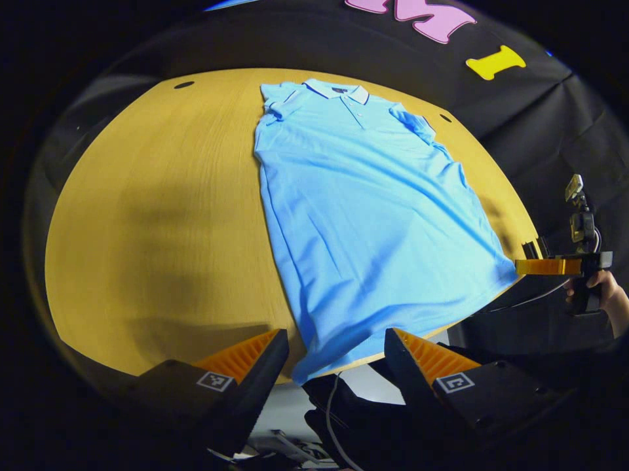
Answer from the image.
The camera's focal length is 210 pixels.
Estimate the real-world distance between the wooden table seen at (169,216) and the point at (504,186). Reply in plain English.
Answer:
Between the wooden table seen at (169,216) and the point at (504,186), the distance is 77.2cm.
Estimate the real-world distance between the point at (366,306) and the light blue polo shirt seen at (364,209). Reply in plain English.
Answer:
Between the point at (366,306) and the light blue polo shirt seen at (364,209), the distance is 11.5cm.
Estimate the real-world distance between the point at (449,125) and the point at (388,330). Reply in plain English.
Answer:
Between the point at (449,125) and the point at (388,330), the distance is 73.7cm.
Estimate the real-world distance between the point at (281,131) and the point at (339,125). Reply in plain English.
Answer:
Between the point at (281,131) and the point at (339,125), the distance is 10.1cm.
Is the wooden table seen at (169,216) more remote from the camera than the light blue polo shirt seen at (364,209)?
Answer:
nope
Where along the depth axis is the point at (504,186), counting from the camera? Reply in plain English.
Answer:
The depth of the point at (504,186) is 42.3cm.
